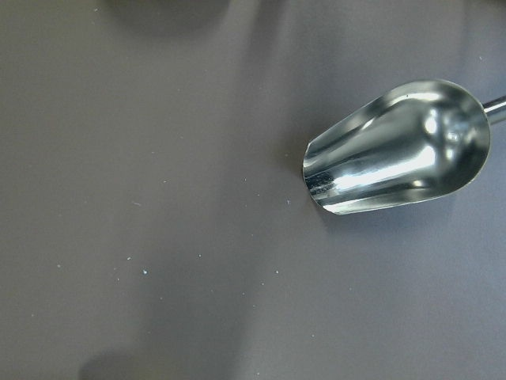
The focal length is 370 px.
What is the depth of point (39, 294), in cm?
32.7
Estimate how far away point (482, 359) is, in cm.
30.3
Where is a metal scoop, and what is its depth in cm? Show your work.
Pixel: (413, 146)
Edges: (396, 88), (416, 202)
Size in the image = √((416 - 396)² + (202 - 88)²) = 116 px
True size ≈ 9.6 cm
Distance = focal length · true size / size in the image = 370 · 9.6 / 116 = 30.6 cm
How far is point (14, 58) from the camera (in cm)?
35.7
